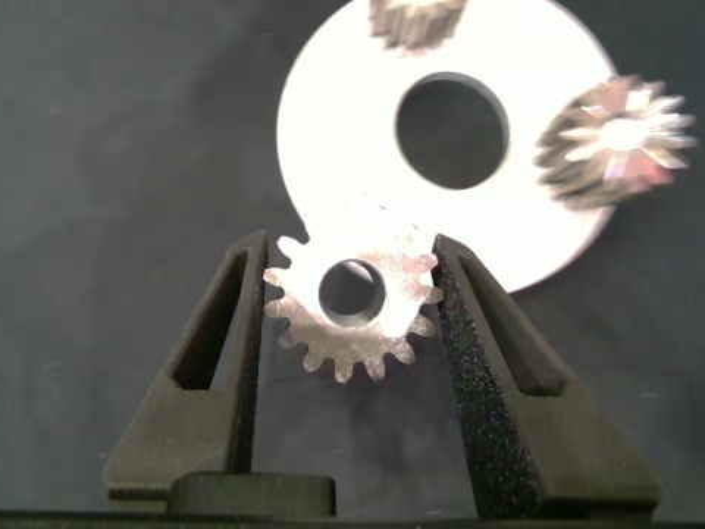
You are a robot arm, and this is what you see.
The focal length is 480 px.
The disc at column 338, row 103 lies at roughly 202 mm from the camera.
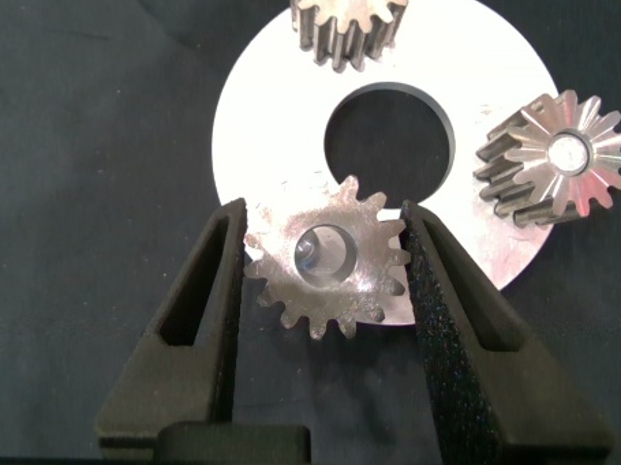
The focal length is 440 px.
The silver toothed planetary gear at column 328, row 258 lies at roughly 110 mm from the camera.
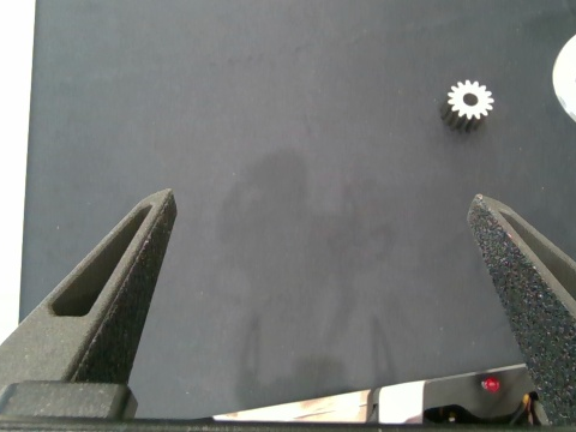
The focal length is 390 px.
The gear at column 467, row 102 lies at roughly 380 mm from the camera.
